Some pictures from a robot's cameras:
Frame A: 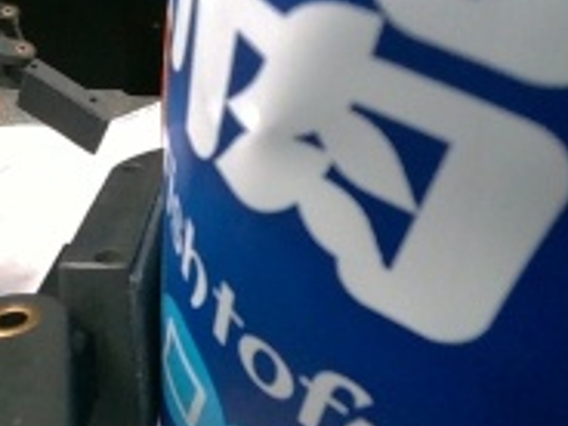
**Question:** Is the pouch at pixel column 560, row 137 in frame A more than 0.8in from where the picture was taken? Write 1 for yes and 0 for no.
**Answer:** 1

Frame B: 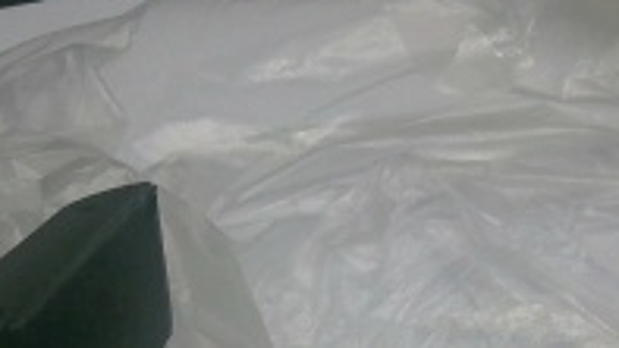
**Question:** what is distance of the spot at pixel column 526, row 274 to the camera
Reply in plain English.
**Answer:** I'd say 9.0in.

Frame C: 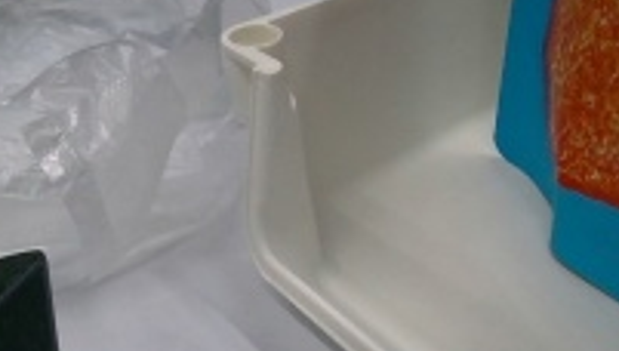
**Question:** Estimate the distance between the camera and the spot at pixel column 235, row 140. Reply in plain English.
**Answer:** Close to 10.1in.

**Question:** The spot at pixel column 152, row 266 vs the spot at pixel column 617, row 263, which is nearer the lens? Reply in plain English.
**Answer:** It looks like the spot at pixel column 617, row 263 is nearer.

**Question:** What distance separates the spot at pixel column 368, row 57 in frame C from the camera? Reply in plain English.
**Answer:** Around 9.8in.

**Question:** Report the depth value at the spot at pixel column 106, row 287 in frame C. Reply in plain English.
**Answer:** The camera is 9.3in from the spot at pixel column 106, row 287 in frame C.

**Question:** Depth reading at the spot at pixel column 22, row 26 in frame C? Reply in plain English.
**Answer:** 15.9in.

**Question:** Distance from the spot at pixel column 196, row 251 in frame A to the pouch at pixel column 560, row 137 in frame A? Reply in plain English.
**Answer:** Straight line: 1.5in.

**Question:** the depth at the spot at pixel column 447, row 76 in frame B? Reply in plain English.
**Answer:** 9.4in or so.

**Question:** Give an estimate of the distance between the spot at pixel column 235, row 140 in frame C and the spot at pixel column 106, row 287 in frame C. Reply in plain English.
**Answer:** I'd say 2.8in.

